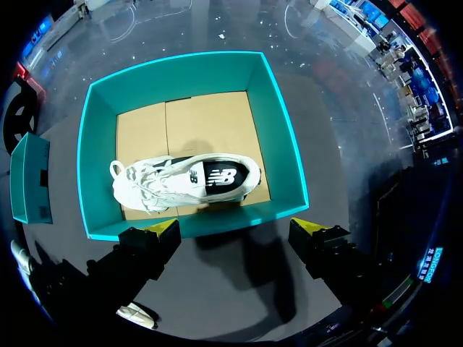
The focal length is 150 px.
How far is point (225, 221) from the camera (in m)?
0.21
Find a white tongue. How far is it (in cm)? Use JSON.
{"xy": [190, 182], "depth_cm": 22.2}
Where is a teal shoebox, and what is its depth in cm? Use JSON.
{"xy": [177, 77], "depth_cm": 26.4}
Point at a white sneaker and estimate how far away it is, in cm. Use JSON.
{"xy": [160, 183], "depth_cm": 23.0}
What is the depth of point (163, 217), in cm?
29.4
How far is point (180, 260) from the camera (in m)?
0.29
